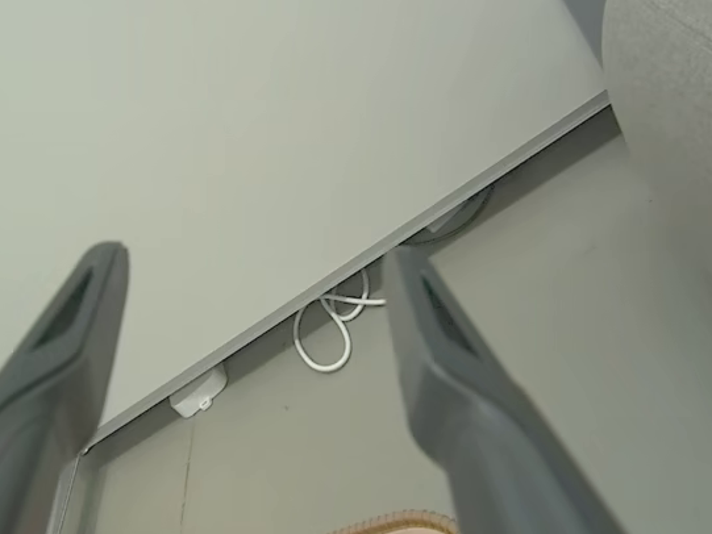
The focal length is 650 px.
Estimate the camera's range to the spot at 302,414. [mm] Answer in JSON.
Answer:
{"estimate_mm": 844}
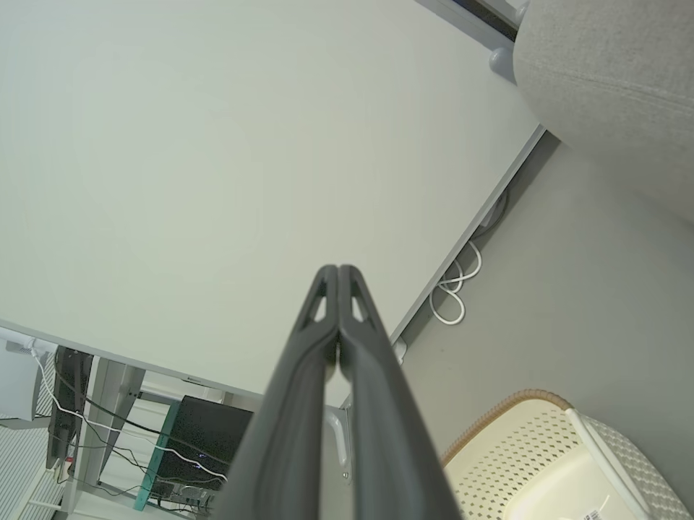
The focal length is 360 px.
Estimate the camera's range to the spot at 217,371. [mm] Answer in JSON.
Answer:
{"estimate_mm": 929}
